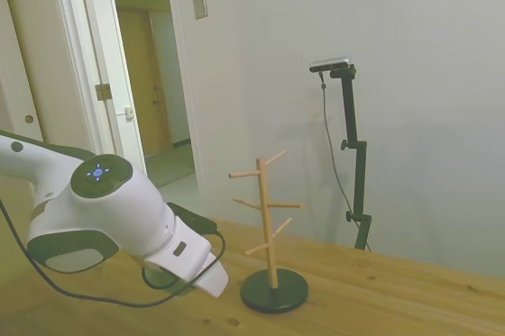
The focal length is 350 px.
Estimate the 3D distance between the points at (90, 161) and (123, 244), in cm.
11.7
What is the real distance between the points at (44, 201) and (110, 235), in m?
0.102
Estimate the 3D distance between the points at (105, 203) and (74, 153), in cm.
15.2
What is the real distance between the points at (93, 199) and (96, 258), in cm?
8.9
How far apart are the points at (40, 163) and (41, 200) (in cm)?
5.5
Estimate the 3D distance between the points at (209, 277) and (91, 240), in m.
0.175
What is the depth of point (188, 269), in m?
0.470
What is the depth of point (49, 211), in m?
0.433
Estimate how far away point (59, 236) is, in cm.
41.5
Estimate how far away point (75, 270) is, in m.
0.447
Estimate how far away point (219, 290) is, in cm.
52.2
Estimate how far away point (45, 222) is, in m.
0.423
